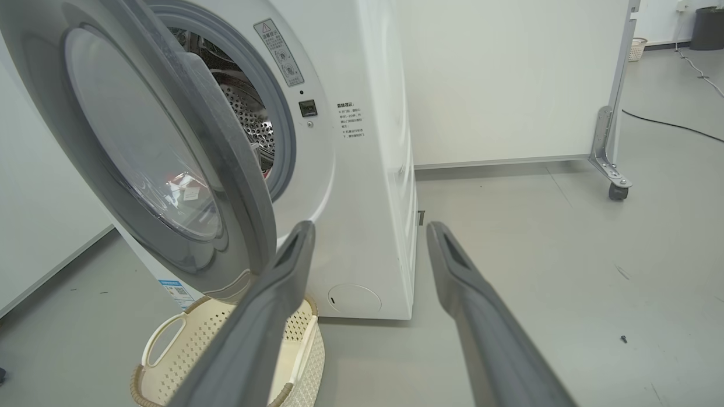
Tell me how far it is between point column 60, row 340 and point column 319, row 263.
A: 4262 millimeters
B: 744 millimeters
C: 2382 millimeters
D: 1331 millimeters
B
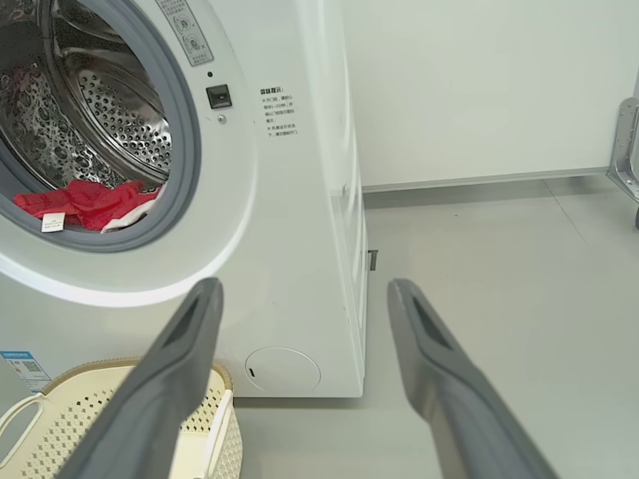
Tell me how far it is between point column 605, row 121 and point column 232, row 240.
A: 814 millimeters
B: 211 millimeters
C: 1600 millimeters
D: 414 millimeters
A
